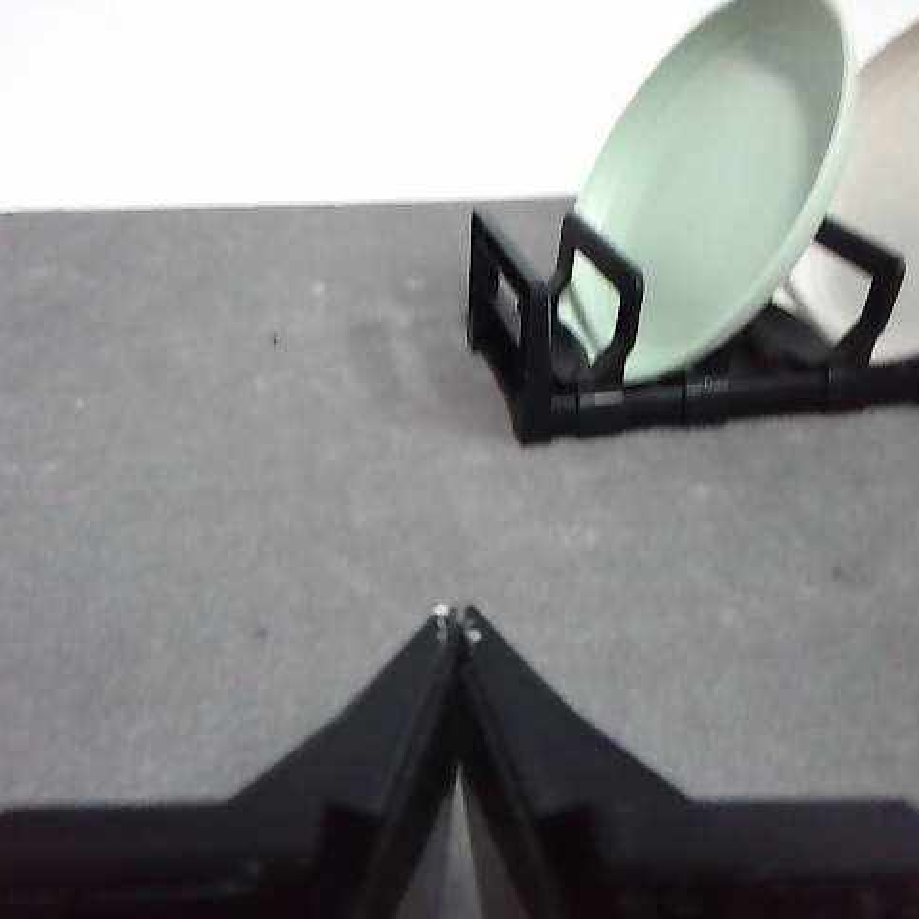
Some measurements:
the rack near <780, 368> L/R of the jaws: right
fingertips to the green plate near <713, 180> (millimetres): 375
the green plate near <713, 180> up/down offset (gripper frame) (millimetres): up: 50
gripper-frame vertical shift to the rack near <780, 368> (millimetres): down: 43
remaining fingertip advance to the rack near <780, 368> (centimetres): 33
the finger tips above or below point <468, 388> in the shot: below
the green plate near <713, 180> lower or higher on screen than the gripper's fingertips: higher
